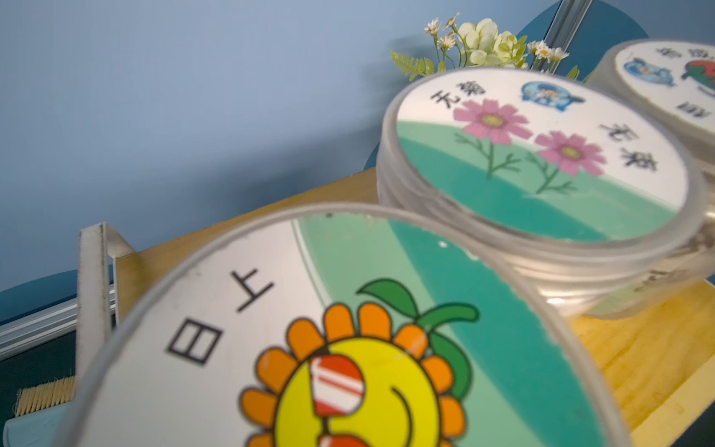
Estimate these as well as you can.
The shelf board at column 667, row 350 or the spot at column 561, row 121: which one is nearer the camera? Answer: The nearer one is the spot at column 561, row 121.
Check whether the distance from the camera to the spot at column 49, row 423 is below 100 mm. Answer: nope
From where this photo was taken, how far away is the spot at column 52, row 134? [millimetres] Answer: The camera is 278 mm from the spot at column 52, row 134.
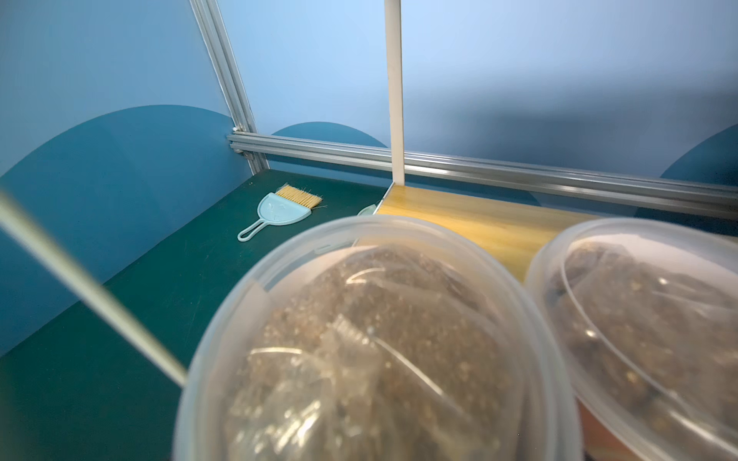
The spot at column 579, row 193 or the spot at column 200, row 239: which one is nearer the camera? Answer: The nearer one is the spot at column 579, row 193.
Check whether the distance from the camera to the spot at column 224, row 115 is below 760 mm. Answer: yep
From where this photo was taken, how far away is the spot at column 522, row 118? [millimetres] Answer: The camera is 394 mm from the spot at column 522, row 118.
